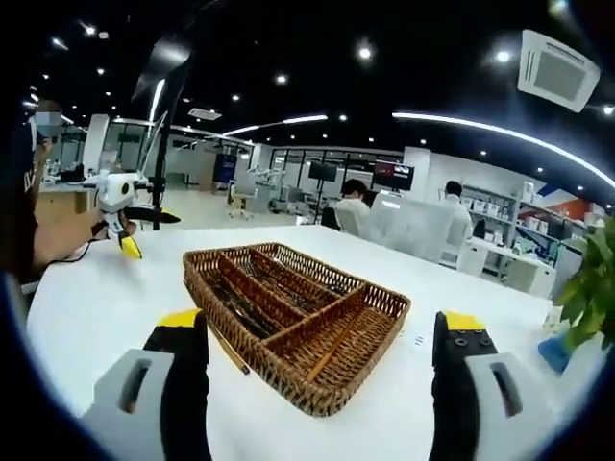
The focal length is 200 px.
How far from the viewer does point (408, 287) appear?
1.617 ft

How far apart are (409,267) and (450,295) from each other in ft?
0.696

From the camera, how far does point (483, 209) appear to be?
3.544 m

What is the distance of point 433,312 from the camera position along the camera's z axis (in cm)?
37.0

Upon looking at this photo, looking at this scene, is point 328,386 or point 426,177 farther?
point 426,177

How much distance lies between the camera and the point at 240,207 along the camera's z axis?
4.366 m

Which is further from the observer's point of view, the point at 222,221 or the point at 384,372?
the point at 222,221

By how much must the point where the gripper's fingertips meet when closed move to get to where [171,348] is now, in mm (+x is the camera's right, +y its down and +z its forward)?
(-73, -3, -72)

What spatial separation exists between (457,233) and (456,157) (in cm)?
360.7

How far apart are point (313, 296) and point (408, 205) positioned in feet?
2.737

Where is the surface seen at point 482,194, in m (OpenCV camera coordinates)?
(3.905, -0.698, 3.632)

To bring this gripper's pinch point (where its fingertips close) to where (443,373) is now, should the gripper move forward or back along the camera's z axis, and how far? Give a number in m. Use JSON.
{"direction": "back", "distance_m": 0.077}

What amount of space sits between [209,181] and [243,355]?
598.2 centimetres

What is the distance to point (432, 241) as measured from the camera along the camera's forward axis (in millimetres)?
839

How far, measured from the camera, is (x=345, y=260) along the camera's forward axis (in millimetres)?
633

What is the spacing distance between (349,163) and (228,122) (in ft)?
12.413

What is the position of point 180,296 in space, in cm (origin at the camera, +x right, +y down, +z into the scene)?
(-23.2, 12.2, 26.9)

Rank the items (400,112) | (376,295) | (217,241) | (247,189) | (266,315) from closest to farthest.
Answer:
(266,315) → (376,295) → (217,241) → (400,112) → (247,189)

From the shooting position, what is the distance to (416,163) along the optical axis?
467.8 centimetres

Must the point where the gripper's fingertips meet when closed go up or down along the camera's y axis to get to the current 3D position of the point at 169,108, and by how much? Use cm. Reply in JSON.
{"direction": "up", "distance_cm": 49.8}

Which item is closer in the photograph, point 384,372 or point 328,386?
point 328,386

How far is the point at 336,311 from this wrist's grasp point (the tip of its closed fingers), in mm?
178

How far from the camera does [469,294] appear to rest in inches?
18.92

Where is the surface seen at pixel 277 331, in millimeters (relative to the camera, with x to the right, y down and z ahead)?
(-58, 152, 254)

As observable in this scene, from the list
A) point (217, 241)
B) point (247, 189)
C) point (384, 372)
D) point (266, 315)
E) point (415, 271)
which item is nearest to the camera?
point (384, 372)

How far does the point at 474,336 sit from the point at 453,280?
26.65 inches

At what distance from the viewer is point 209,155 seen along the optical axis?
5088 mm
